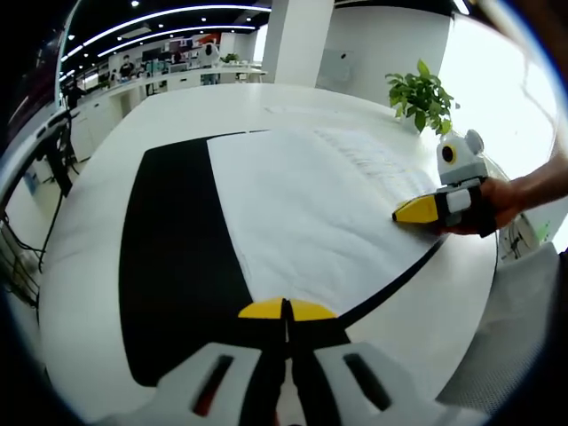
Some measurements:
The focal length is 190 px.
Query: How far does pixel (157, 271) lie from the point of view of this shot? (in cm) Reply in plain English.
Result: The distance between the lens and pixel (157, 271) is 11.8 cm.
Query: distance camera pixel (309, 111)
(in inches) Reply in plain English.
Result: From the viewpoint of this photo, pixel (309, 111) is 18.8 in away.
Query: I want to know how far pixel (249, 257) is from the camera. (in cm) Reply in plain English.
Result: Pixel (249, 257) is at a depth of 14.2 cm.
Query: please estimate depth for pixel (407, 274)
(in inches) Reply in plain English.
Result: The camera is separated from pixel (407, 274) by 5.8 in.
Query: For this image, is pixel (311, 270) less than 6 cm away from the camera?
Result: no
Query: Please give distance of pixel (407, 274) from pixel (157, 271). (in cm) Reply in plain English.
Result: The distance of pixel (407, 274) from pixel (157, 271) is about 22.4 cm.
